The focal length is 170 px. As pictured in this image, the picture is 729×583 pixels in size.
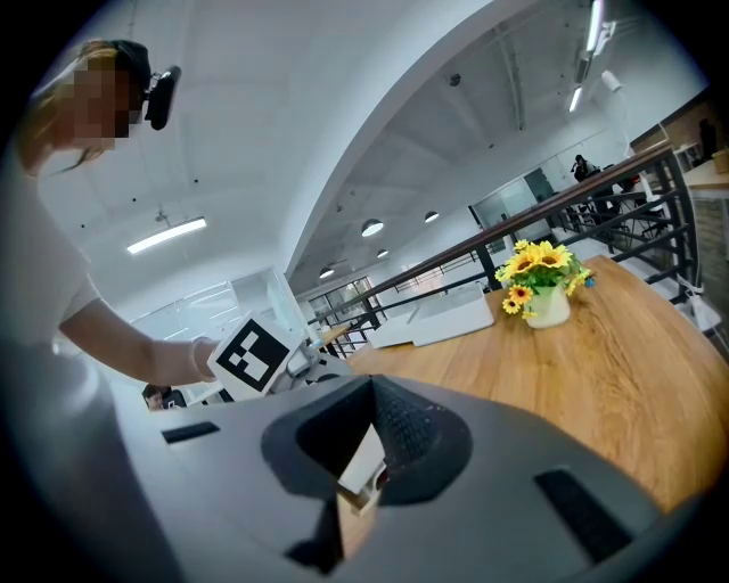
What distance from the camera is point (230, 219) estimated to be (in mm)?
2759

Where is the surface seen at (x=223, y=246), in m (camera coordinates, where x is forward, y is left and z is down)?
(2.799, 2.884, -0.875)

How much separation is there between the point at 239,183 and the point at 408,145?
11.687 feet

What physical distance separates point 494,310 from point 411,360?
1.033 ft

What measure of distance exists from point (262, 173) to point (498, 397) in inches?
143.74

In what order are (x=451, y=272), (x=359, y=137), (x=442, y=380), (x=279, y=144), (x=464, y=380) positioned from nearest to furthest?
(x=464, y=380) < (x=442, y=380) < (x=359, y=137) < (x=279, y=144) < (x=451, y=272)

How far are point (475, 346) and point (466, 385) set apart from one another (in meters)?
0.131

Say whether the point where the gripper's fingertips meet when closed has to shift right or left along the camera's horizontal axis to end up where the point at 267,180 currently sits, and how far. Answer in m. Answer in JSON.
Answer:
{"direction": "left", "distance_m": 1.805}

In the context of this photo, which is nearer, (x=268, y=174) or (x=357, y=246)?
(x=268, y=174)

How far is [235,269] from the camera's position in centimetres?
284.1

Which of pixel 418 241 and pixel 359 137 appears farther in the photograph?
pixel 418 241

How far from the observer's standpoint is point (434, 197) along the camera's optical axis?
18.647ft

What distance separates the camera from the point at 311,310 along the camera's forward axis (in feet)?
20.909

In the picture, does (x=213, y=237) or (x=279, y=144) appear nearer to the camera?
(x=279, y=144)

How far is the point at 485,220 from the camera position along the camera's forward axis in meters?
5.685

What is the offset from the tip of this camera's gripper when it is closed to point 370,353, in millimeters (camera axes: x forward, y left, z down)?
(600, -19, 217)

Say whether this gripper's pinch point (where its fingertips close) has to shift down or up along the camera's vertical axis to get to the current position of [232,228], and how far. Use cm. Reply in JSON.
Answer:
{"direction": "up", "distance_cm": 134.7}

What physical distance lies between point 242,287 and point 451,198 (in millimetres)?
6829

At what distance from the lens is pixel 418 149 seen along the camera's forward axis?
11.212 ft

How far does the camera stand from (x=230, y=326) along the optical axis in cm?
256.7

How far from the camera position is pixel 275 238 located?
11.130 feet

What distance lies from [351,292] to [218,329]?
16.923ft

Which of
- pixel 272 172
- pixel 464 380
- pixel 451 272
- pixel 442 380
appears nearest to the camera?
pixel 464 380

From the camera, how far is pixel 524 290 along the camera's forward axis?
23.6 centimetres

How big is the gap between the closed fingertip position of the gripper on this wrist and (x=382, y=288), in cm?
155.8

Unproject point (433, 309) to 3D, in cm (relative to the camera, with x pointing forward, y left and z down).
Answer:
(64.5, -25.5, 7.4)

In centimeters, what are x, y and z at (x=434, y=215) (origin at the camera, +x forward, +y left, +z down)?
(511.5, -215.6, -241.2)
